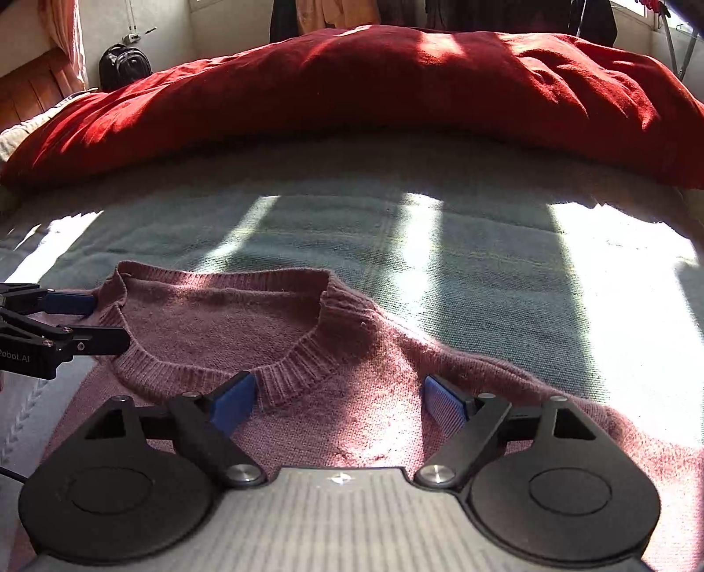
Query: Which one is closer up, the black backpack or the point at (544, 280)?
Result: point at (544, 280)
Query: closer one? the point at (434, 385) / the point at (112, 67)
Result: point at (434, 385)
Query: Compare the depth of the collar @ (291, 374) and the point at (140, 146). Which is farther?
Result: point at (140, 146)
